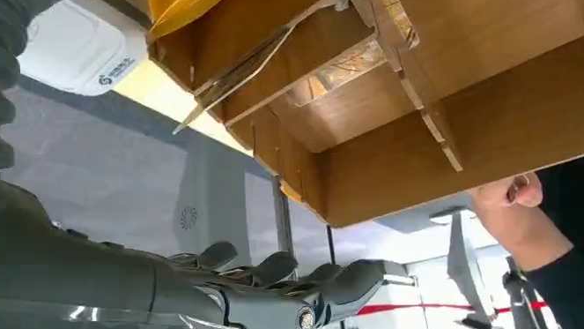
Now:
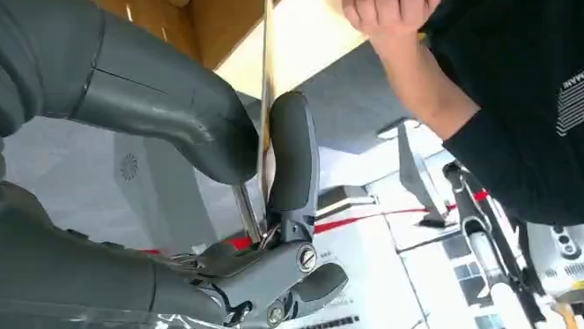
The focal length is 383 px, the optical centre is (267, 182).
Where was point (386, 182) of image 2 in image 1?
[429, 264]
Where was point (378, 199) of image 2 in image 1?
[417, 281]
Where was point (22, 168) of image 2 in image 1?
[85, 190]
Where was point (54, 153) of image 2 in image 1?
[117, 182]
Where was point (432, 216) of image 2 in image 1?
[477, 316]
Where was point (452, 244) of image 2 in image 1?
out of view
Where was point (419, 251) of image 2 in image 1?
out of view
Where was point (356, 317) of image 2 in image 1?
out of view
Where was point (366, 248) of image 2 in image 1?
out of view
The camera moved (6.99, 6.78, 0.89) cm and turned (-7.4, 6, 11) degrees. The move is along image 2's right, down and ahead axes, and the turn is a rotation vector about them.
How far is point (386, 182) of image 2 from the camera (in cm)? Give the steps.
Match in image 1: (429, 264)
Lens distortion: small
Corrected for the turn = (429, 264) rotated by (7.4, -6, -11) degrees = (389, 185)
Shift in x = 389 − 386 = 3 px, too small to triangulate
Depth by eye ≈ 612.6 cm
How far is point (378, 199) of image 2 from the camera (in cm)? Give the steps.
Match in image 1: (417, 281)
Lens distortion: small
Corrected for the turn = (417, 281) rotated by (7.4, -6, -11) degrees = (381, 203)
Shift in y = 203 − 199 = 4 px, too small to triangulate
Depth by eye ≈ 616.5 cm
